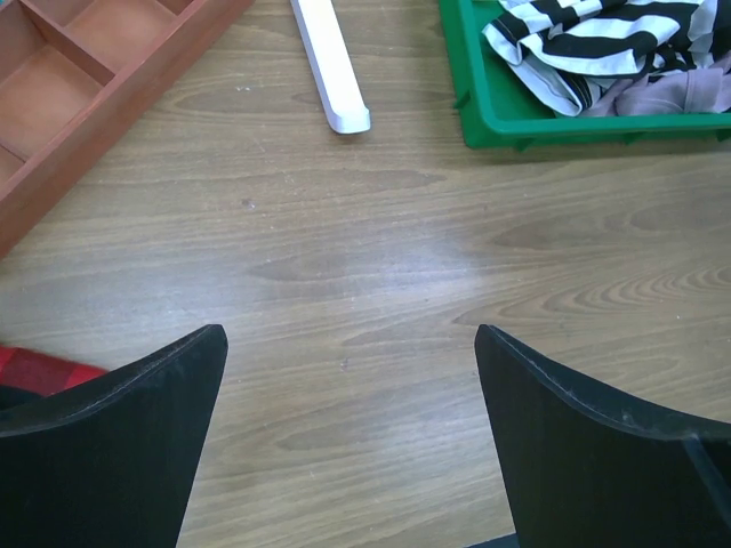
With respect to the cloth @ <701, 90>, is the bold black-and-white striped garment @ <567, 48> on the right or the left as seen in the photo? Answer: Left
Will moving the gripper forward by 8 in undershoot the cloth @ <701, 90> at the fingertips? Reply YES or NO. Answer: YES
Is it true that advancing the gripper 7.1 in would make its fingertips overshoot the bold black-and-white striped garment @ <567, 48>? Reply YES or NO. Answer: NO
